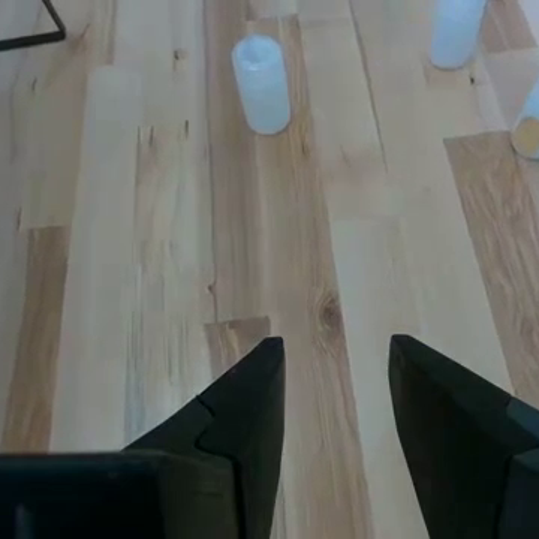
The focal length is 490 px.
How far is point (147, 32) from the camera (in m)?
0.410
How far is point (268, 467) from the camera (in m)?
0.081
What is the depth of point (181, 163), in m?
0.349
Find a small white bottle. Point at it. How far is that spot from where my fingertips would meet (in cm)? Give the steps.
Where the fingertips would meet: at (337, 361), depth ≈ 11.0 cm
Small white bottle: at (255, 54), depth ≈ 30.4 cm
Forward = object depth - fingertip depth = 30.4 - 11.0 = 19.4 cm
Right of the fingertips ≈ -3.3 cm
Down from the fingertips ≈ -15.9 cm
Straight-line distance = sqrt(forward^2 + right^2 + down^2) = sqrt(19.4^2 + (-3.3)^2 + (-15.9)^2) = 25.3 cm
